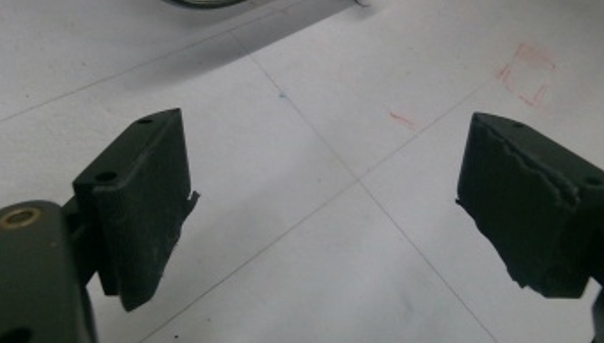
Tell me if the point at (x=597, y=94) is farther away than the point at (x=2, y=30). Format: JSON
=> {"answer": true}
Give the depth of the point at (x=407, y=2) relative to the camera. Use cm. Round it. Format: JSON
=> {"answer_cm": 22}
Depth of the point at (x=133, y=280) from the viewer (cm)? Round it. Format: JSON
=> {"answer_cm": 8}
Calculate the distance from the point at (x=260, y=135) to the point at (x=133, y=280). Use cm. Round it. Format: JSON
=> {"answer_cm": 9}
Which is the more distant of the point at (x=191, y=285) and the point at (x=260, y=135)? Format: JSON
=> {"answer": "point at (x=260, y=135)"}
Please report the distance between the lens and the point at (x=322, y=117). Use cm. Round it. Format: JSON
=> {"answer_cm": 17}
